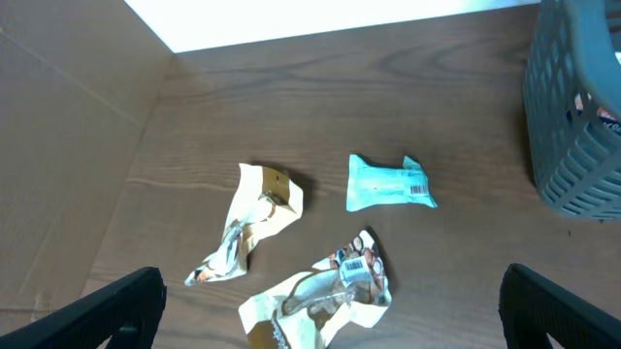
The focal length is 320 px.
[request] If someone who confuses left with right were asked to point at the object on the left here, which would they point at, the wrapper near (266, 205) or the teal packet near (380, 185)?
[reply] the teal packet
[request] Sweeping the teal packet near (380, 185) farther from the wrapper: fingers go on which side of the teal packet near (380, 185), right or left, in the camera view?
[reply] left
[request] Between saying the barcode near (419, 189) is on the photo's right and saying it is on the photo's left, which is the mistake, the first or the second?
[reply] the second
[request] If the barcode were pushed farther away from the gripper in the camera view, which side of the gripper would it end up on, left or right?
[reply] right
